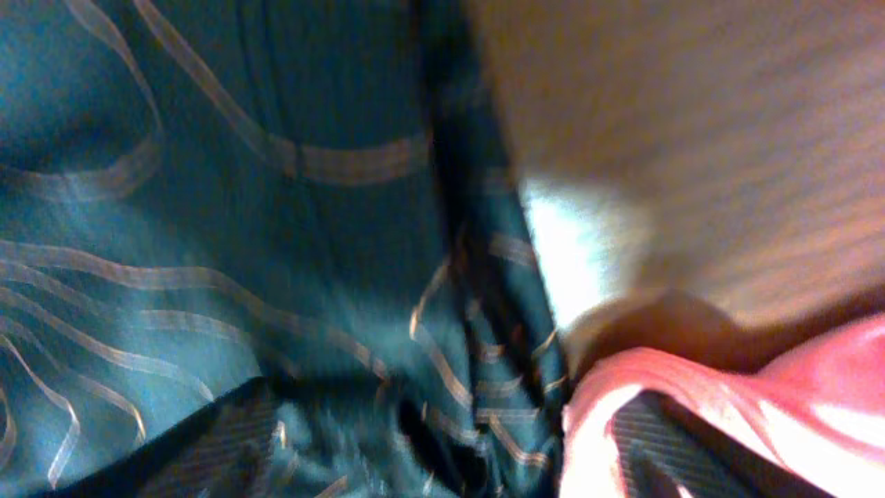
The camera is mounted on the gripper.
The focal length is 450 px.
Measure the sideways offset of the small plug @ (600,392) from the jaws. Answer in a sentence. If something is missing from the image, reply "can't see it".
can't see it
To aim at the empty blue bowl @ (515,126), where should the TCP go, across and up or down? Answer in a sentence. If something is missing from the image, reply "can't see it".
can't see it
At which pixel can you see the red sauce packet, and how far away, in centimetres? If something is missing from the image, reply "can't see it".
can't see it
Is the coral-pink garment @ (775,388) to the gripper's left or to its right? Answer in a sentence. If something is missing from the image, reply "can't see it".
From the hand's current position, the coral-pink garment @ (775,388) is to the right.
